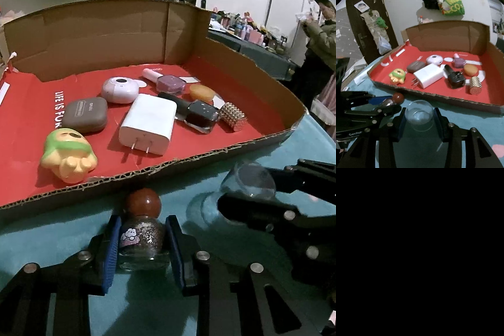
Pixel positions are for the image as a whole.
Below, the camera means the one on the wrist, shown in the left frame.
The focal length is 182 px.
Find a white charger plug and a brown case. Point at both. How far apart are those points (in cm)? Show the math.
White charger plug: pixel (148, 124), depth: about 15.3 cm
Brown case: pixel (85, 115), depth: about 16.8 cm
Gap across the image: about 6.4 cm
Depth gap = 16.8 - 15.3 = 1.5 cm
Total distance = sqrt(gap across the image^2 + depth gap^2) = sqrt(6.4^2 + 1.5^2) = 6.6 cm
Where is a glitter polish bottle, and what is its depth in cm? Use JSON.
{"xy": [141, 240], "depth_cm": 9.6}
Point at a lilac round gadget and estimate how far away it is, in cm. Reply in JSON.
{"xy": [119, 90], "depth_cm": 19.1}
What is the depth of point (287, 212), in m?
0.075
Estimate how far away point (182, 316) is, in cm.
9.0
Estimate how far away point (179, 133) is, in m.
0.188
